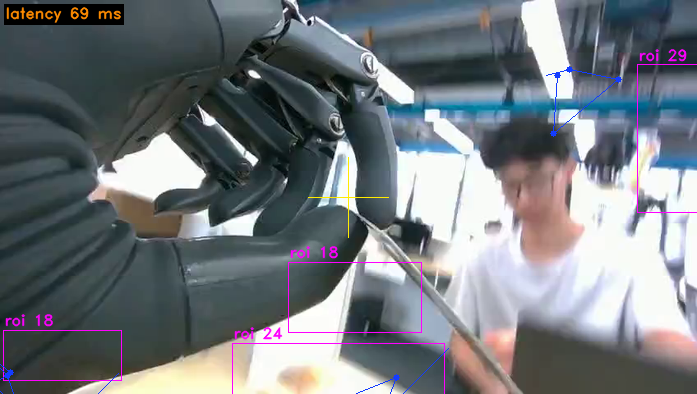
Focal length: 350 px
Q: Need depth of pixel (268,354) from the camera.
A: Roughly 57 centimetres from the viewpoint.
